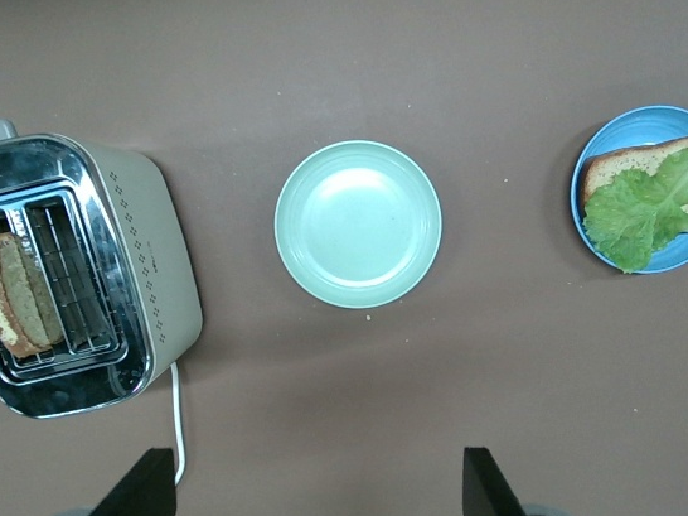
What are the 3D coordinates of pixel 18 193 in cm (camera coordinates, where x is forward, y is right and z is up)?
(41.8, -27.7, 5.4)

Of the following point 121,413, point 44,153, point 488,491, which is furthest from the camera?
point 121,413

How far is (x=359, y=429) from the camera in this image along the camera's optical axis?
63.8cm

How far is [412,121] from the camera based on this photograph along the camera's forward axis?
59.0 centimetres

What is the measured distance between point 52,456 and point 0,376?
10.65 inches

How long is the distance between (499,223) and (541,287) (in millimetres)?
98

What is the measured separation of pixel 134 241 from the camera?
455 millimetres

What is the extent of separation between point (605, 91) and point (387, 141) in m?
0.271

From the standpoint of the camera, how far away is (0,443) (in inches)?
25.19

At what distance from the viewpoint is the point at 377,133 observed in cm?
59.2

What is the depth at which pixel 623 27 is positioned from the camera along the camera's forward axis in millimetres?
578

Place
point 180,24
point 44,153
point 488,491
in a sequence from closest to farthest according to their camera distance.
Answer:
point 488,491
point 44,153
point 180,24

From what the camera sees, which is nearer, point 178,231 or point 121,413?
point 178,231

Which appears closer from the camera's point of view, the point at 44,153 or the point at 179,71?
the point at 44,153

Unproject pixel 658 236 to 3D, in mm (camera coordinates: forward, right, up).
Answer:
(574, 376, 26)

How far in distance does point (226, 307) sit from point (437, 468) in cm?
35.4

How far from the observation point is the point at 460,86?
585 mm

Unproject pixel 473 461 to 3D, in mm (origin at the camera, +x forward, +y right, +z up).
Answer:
(137, 37, -58)

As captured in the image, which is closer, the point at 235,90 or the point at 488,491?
the point at 488,491

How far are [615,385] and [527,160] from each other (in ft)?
1.045

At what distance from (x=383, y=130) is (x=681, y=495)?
0.636 metres

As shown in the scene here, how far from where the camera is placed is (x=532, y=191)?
1.971 feet

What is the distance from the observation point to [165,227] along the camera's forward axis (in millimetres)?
543
